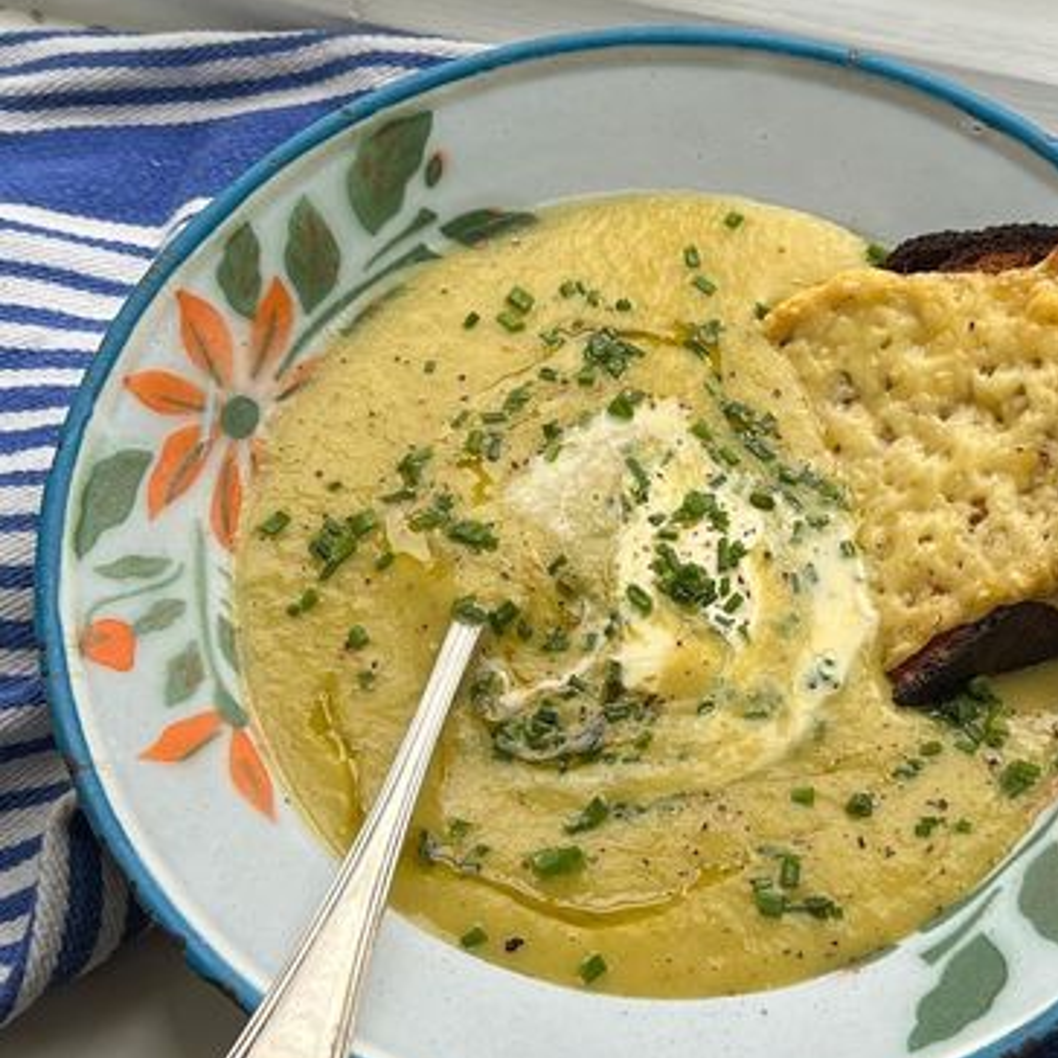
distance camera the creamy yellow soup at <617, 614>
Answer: It's 61.8 cm away.
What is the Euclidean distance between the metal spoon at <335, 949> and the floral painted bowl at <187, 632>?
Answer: Looks like 7.9 cm.
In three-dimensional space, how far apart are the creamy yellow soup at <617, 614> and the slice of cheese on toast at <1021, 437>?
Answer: I get 8.7 cm.
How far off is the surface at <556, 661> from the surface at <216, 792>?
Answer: 7.1 cm or so.
